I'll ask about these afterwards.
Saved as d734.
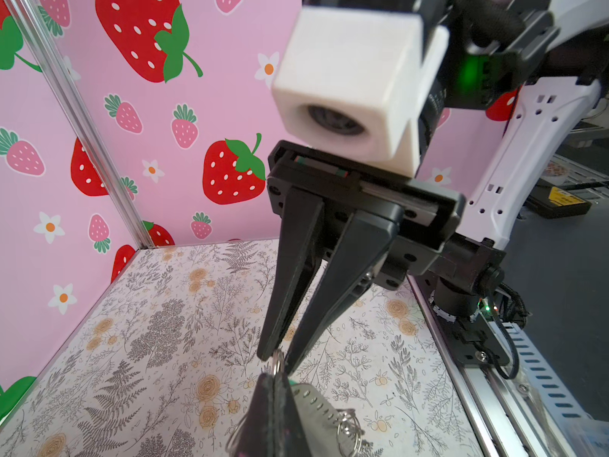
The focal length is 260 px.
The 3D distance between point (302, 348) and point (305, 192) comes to 70 millimetres.
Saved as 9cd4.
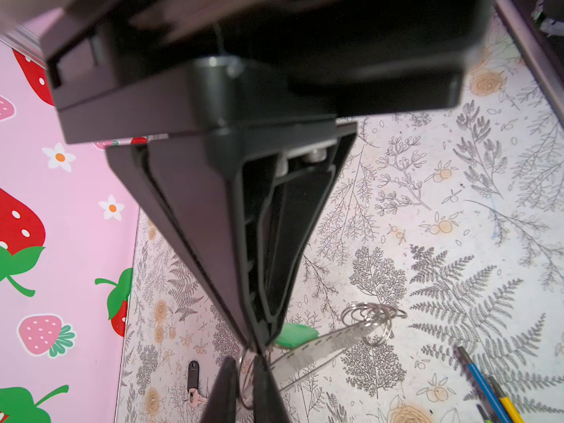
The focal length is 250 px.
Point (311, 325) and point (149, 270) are 387 millimetres apart.
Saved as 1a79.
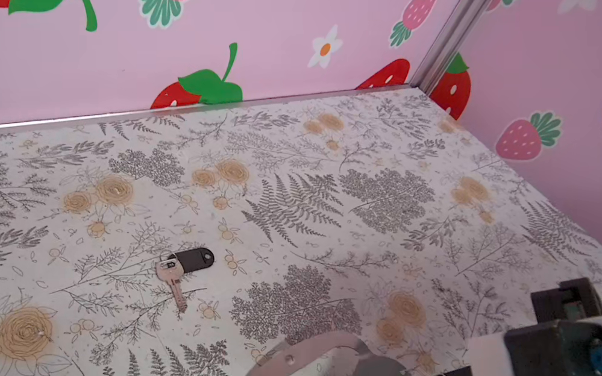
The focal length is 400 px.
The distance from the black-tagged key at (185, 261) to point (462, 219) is 387 millimetres.
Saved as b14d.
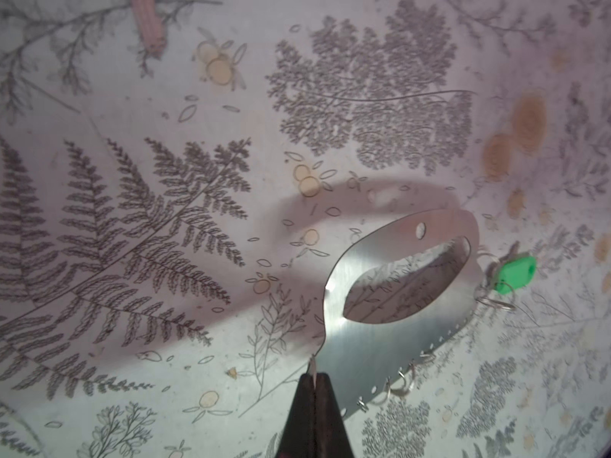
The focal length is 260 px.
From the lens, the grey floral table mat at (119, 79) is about 102 millimetres away.
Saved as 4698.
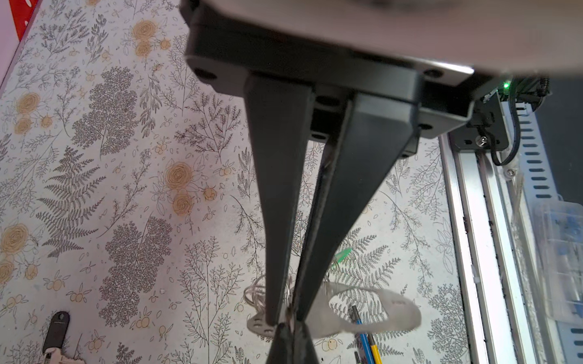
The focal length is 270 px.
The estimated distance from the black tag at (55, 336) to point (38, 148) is 267 millimetres.
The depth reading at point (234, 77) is 85 millimetres.
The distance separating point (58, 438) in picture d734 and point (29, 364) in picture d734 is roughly 189 millimetres.
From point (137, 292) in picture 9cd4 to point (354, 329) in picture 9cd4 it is 470 millimetres.
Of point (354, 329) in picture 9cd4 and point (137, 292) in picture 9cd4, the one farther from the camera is point (137, 292) in picture 9cd4.
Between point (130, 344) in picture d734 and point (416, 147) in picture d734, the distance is 580 millimetres.
